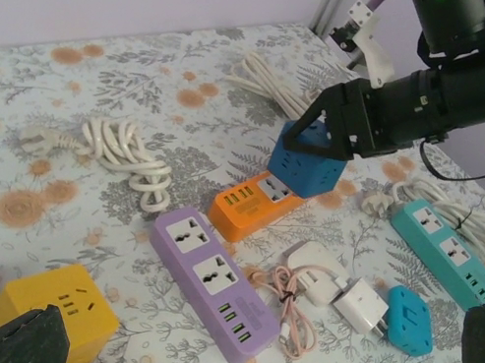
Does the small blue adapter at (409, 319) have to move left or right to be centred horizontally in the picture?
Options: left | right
left
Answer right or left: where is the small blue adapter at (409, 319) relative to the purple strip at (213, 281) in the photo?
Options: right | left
right
